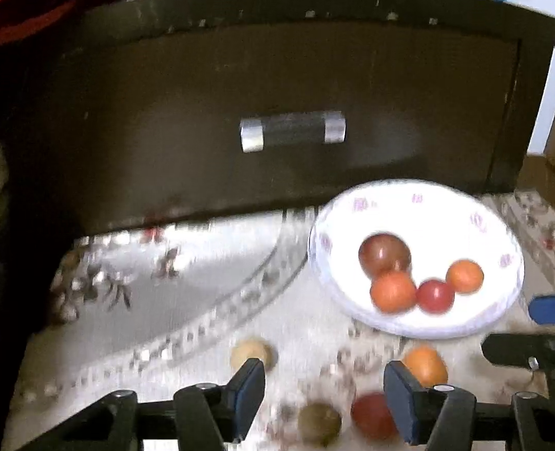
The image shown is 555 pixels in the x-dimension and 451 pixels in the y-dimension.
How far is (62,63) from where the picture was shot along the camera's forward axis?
0.26 metres

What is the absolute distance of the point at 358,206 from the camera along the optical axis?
349 mm

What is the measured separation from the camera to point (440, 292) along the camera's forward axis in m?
0.25

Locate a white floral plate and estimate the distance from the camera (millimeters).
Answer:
(491, 226), 307 millimeters

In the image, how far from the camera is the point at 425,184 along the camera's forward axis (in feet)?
1.16

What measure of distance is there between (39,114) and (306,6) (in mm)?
241

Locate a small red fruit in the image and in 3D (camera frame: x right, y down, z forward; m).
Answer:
(434, 296), at (0.112, 0.049, 0.254)

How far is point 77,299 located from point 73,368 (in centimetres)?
7.4

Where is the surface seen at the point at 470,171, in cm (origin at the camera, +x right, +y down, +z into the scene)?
(20.8, -6.5, 37.8)

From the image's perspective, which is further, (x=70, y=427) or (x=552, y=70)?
(x=552, y=70)

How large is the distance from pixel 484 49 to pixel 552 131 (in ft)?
2.31

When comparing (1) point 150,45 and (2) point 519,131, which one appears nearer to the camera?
(1) point 150,45

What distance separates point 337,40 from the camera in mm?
286

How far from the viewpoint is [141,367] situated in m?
0.26

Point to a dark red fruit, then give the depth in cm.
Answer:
(384, 253), 27.7 cm

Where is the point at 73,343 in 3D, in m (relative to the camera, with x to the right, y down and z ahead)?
(-0.172, 0.090, 0.272)

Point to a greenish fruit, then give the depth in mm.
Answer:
[318,423], 198 mm

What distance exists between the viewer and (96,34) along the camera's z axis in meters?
0.25

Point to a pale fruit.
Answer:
(253, 353)

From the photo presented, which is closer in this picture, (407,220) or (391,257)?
(391,257)

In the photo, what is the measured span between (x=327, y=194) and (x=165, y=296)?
0.18m

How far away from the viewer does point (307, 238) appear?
35.1 cm
